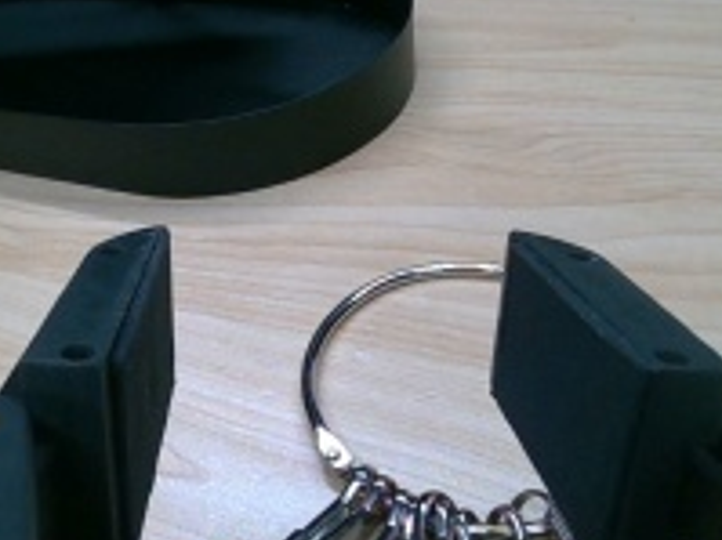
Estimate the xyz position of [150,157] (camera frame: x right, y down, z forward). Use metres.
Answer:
(-0.071, -0.038, 0.258)

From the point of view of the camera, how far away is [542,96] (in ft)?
0.975

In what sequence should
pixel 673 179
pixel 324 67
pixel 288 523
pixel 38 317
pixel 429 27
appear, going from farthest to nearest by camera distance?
pixel 429 27 > pixel 324 67 > pixel 673 179 > pixel 38 317 > pixel 288 523

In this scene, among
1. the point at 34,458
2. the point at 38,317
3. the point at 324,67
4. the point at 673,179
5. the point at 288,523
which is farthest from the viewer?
the point at 324,67

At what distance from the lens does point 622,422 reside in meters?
0.079

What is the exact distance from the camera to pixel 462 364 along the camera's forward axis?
0.206 m

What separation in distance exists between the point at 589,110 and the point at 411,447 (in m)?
0.156

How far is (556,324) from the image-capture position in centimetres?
9.1

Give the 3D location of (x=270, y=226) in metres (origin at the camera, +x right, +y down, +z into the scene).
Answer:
(-0.030, -0.014, 0.253)

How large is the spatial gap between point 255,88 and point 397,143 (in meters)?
0.071

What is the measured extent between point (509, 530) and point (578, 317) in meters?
0.093

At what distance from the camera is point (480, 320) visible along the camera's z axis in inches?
8.54

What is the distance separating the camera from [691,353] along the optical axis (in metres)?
0.079

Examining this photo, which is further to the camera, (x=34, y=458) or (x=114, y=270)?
(x=114, y=270)

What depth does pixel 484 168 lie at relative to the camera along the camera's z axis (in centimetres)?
26.7

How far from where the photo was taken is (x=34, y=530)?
58mm

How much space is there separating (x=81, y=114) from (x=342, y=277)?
0.154 meters

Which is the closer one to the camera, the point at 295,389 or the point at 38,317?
the point at 295,389

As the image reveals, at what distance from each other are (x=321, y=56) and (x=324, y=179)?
0.085m

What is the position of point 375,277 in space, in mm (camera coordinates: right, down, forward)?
(4, 2, 233)

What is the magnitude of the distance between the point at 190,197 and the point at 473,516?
0.488ft

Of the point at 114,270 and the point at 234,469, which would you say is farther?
the point at 234,469

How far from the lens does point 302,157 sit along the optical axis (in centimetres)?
26.6
